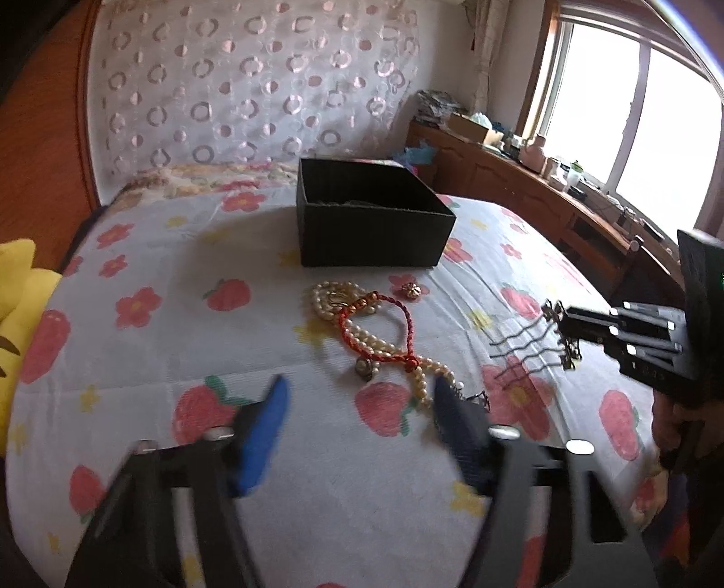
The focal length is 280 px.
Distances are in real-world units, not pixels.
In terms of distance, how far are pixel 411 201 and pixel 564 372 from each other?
0.23 meters

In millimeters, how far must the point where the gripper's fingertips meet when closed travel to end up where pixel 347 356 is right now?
42

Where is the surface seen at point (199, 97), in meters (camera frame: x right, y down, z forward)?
(-1.056, -1.368, 1.183)

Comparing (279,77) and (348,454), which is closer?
(348,454)

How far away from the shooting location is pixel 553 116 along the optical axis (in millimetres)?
1249

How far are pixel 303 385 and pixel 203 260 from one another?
0.483ft

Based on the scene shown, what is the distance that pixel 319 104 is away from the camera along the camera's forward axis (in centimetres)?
156.7

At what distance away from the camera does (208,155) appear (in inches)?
59.66

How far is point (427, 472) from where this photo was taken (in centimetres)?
12.5

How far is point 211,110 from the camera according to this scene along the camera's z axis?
1.29 metres

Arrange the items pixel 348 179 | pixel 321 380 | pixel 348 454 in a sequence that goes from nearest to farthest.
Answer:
1. pixel 348 454
2. pixel 321 380
3. pixel 348 179

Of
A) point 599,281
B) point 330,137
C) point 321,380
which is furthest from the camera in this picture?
point 330,137

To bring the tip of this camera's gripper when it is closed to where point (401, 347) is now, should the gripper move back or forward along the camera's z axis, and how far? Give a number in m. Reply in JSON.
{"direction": "forward", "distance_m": 0.052}

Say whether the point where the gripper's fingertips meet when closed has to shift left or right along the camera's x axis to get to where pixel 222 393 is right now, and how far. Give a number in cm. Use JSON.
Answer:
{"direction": "left", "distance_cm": 7.7}

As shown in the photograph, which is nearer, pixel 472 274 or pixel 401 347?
pixel 401 347

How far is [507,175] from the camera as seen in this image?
4.197ft

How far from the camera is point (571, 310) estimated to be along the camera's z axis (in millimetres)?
187

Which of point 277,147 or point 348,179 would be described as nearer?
point 348,179

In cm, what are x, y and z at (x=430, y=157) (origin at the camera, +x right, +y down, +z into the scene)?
(48.3, -106.3, 172.0)

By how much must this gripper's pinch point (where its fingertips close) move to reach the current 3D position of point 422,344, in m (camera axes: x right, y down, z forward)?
(0.042, -0.009, 0.058)

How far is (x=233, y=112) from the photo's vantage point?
1372 mm

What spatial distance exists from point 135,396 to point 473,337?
0.780 ft

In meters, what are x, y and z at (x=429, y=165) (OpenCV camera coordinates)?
(0.475, -0.997, 1.729)

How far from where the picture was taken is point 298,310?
19.1cm

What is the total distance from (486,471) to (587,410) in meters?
0.18

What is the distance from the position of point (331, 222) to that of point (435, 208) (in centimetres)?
10.7

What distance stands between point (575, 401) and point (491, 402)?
0.302 ft
